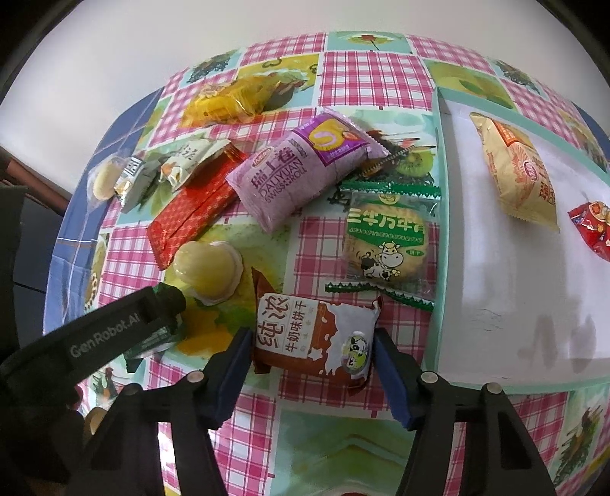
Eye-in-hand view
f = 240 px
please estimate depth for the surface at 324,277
15.0 centimetres.
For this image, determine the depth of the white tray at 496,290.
11.6 centimetres.
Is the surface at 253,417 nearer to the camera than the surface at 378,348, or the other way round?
The surface at 378,348.
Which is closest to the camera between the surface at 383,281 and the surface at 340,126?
The surface at 383,281.
